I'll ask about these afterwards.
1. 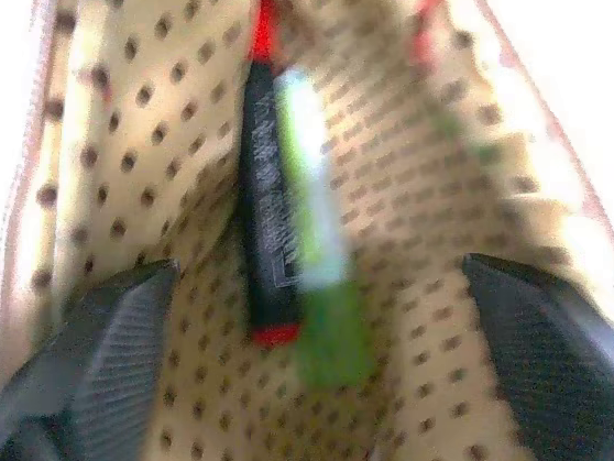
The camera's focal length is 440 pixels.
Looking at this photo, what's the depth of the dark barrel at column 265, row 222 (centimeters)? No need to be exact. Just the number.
13
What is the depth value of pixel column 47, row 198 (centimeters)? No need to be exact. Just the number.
7
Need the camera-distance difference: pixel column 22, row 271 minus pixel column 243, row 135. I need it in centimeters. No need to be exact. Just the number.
-7
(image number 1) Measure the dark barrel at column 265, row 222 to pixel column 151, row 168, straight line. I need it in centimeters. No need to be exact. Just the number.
4
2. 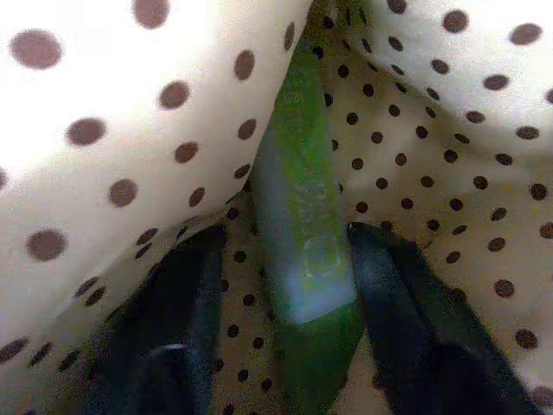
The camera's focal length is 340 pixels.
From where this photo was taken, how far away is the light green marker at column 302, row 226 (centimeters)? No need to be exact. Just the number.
9
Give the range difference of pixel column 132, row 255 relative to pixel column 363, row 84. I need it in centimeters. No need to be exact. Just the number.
-4
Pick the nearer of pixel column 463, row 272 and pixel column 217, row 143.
pixel column 217, row 143
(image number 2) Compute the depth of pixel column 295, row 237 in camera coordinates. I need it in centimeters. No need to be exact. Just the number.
9
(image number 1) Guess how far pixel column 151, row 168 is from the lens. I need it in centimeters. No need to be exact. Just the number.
10
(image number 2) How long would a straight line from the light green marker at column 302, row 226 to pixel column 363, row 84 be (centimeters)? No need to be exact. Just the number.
5
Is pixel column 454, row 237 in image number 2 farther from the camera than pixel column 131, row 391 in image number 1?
Yes
